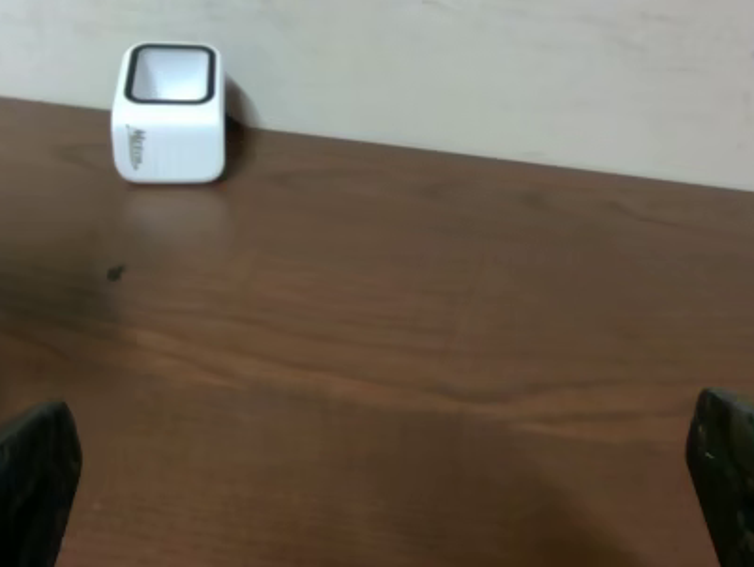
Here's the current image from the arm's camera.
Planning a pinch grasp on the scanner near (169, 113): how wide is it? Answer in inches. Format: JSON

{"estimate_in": 3.5}

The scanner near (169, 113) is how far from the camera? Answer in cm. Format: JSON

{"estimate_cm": 47.1}

